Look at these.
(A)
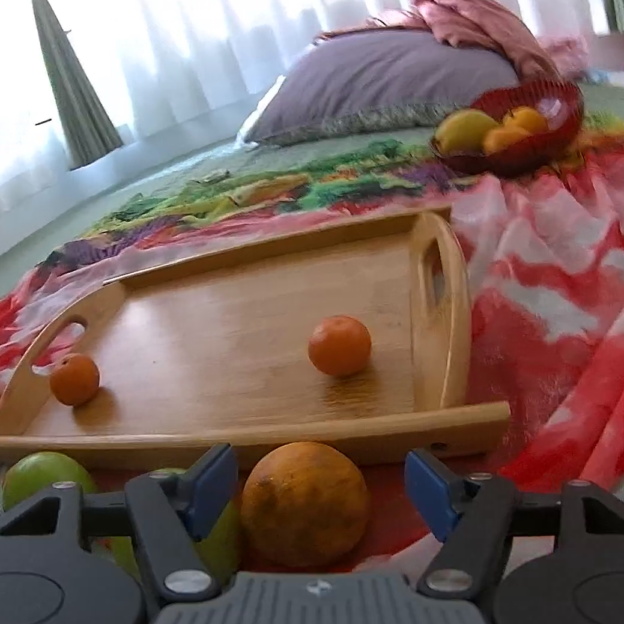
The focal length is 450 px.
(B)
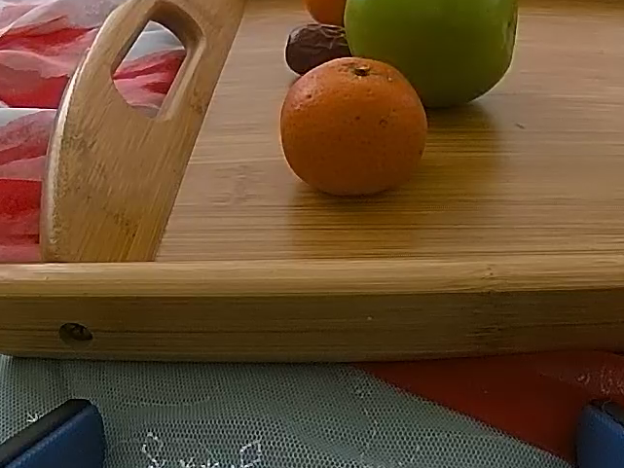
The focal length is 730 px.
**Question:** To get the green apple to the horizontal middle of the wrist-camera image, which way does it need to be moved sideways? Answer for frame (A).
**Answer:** Right

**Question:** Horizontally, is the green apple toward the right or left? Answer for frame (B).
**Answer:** Right

